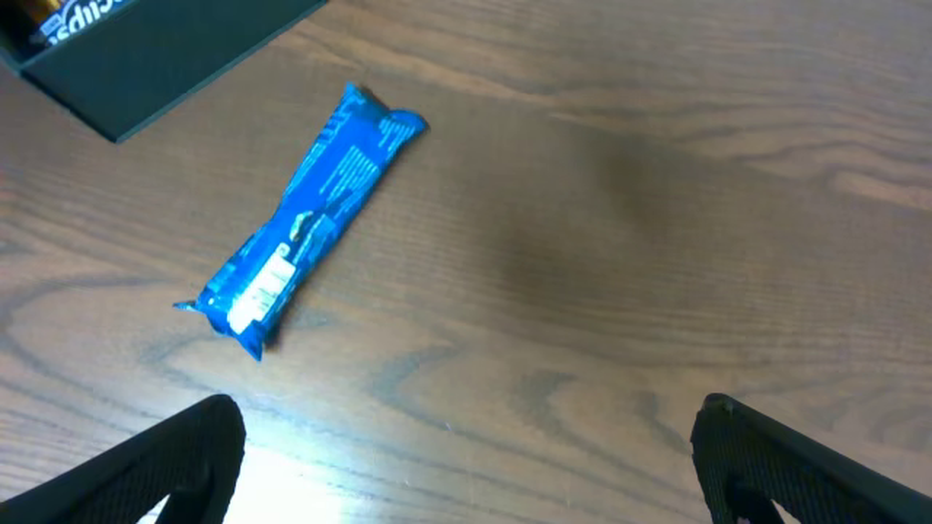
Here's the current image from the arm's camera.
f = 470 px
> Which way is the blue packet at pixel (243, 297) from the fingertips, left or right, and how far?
left by 12.1cm
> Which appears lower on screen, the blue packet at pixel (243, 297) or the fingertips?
the fingertips
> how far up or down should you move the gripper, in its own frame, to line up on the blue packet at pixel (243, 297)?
down by 5.5cm
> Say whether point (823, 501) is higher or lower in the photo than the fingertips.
lower
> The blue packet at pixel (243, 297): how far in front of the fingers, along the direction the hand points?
approx. 15.5cm
